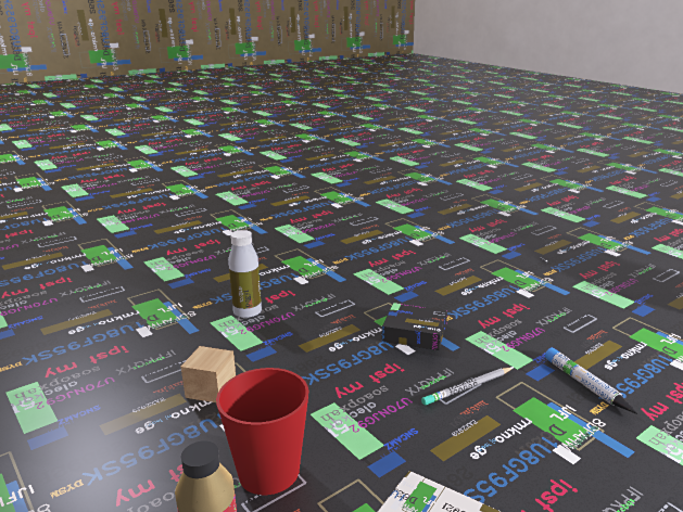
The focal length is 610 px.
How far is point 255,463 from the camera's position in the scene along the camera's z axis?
1.986 ft

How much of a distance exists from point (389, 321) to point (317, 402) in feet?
0.589

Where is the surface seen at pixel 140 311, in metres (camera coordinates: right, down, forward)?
(-0.312, 0.087, 0.978)

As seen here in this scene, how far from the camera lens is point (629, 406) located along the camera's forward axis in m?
0.721

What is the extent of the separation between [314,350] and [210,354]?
15.3 cm

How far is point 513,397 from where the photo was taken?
762mm

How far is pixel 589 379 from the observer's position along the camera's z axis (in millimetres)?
766

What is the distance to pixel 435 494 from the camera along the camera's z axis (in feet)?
1.317

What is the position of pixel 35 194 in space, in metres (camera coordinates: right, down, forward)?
(-0.717, -0.144, 1.492)

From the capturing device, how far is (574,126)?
218.0 centimetres

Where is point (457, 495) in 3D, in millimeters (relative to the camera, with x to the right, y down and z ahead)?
(77, 159, 400)

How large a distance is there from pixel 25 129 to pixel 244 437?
1873 mm

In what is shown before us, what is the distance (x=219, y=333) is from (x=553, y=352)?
48.1cm

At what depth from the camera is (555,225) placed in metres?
1.296

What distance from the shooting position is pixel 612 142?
196.1 centimetres

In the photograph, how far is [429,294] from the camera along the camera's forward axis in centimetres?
101.6
